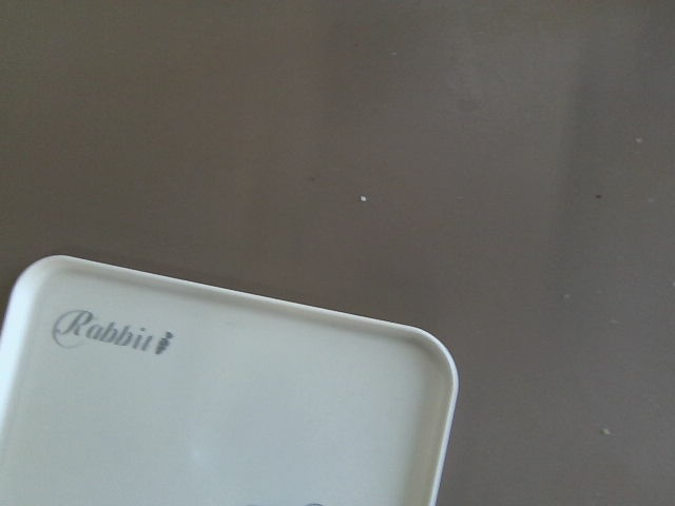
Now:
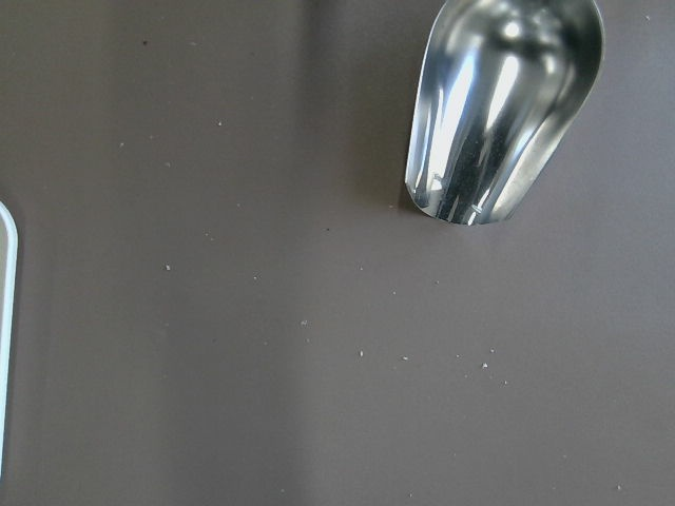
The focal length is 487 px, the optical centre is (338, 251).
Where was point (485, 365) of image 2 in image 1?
out of view
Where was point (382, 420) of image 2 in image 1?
out of view
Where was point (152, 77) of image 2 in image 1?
[603, 230]
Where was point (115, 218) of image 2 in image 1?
[554, 372]
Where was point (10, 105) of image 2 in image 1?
[451, 246]
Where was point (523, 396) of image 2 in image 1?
out of view
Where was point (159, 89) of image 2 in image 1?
[611, 242]
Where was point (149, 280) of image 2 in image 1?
[587, 443]
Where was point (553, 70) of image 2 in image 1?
out of view
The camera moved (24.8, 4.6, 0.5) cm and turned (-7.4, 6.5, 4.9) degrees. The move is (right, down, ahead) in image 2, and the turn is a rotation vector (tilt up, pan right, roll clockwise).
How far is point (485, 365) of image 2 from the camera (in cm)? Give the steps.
Match in image 1: out of view, so can't triangulate
Estimated depth ~ 32.0 cm
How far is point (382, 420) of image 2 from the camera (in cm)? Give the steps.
Match in image 1: out of view, so can't triangulate
Estimated depth ~ 32.2 cm
